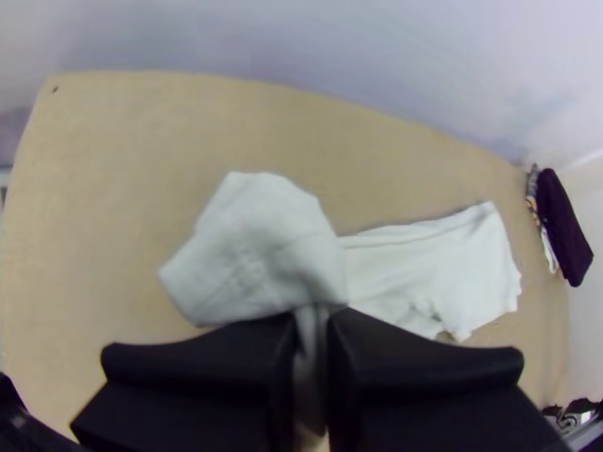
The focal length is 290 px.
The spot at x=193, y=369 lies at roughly 3.9 centimetres from the camera.
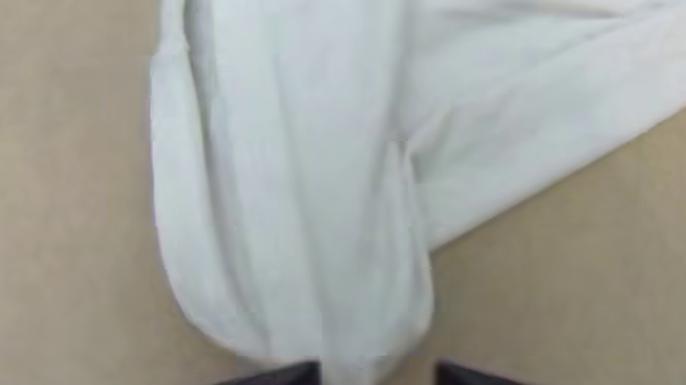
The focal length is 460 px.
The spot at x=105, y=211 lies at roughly 18.3 centimetres from the camera.
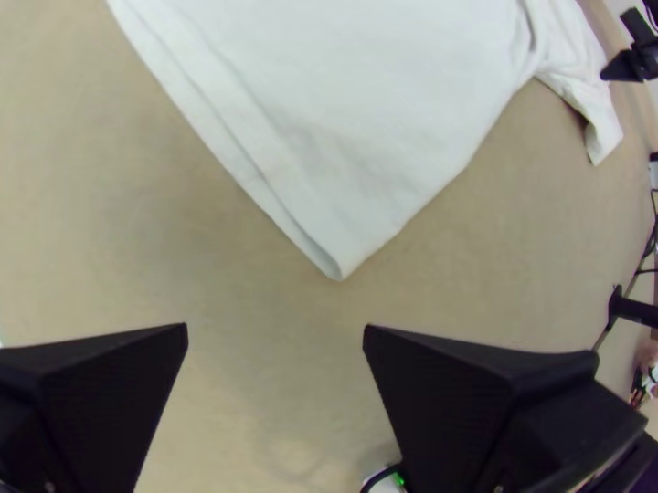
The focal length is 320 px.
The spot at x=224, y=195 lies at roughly 18.2 centimetres from the camera.
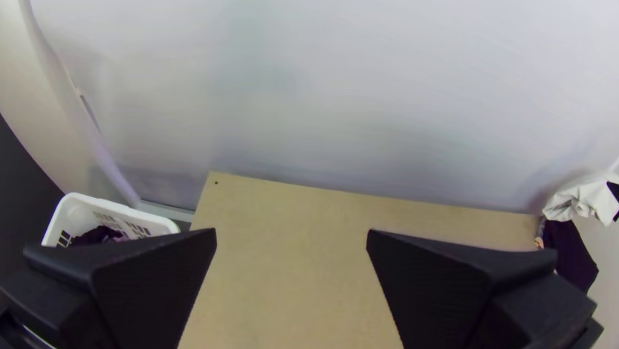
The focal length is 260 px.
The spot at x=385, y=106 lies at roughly 47.3 centimetres from the camera.
